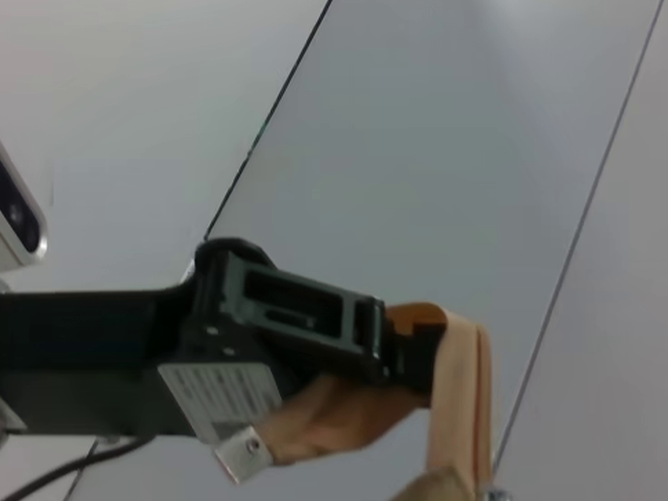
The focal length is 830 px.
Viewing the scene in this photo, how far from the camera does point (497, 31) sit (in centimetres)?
80.8

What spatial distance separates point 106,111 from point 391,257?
31.6 centimetres

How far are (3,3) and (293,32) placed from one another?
1.122 ft

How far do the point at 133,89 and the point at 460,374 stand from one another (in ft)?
2.265

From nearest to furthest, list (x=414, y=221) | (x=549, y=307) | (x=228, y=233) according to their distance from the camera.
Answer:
(x=549, y=307)
(x=414, y=221)
(x=228, y=233)

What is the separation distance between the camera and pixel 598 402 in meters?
0.561

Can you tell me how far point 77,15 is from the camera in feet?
2.575

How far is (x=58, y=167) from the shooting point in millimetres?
781

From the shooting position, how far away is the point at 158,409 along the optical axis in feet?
0.777

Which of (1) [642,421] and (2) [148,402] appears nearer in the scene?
(2) [148,402]

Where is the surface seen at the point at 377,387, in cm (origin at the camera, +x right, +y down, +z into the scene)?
(1.2, 3.7, 22.8)

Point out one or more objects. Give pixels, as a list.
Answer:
- fabric handle [458,394]

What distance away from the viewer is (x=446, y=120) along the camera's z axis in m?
0.783

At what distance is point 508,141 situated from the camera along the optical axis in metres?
0.725

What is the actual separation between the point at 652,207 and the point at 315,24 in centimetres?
51.7

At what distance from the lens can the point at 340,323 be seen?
0.218m

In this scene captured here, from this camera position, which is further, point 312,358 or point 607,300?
point 607,300

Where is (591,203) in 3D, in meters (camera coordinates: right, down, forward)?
(0.198, -0.036, 0.645)
